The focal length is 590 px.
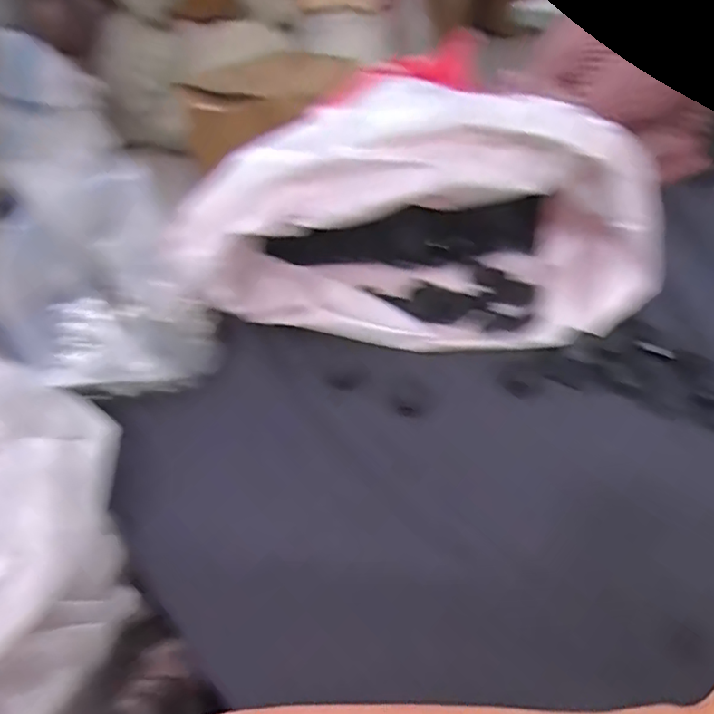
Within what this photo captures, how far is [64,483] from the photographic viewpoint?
15.51 inches

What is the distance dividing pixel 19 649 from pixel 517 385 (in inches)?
17.20

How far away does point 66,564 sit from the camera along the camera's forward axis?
384 mm

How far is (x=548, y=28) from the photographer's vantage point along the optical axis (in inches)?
32.69

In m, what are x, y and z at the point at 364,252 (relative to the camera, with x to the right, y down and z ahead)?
(0.009, -0.120, 0.673)

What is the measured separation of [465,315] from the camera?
2.093 ft

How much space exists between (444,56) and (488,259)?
1.291 ft

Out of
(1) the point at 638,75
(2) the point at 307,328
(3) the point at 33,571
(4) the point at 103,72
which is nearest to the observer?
(3) the point at 33,571

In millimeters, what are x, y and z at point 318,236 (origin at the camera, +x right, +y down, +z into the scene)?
(-40, -124, 604)

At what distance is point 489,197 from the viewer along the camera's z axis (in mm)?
520

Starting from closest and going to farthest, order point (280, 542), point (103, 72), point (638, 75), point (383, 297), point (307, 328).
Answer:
point (280, 542), point (307, 328), point (383, 297), point (638, 75), point (103, 72)

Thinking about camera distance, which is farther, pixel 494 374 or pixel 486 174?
pixel 494 374

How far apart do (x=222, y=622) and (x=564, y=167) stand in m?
0.457

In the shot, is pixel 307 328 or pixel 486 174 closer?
pixel 486 174

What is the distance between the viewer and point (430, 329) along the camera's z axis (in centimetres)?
58.1

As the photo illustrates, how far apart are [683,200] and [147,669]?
2.718ft

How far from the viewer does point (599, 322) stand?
1.923 ft

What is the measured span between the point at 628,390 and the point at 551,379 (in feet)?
0.220

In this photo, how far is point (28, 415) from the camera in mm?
447

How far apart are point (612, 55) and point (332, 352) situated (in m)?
0.537

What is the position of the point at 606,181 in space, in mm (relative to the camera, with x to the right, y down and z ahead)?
(221, -155, 519)

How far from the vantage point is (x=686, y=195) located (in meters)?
0.813

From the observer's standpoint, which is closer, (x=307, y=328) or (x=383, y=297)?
(x=307, y=328)
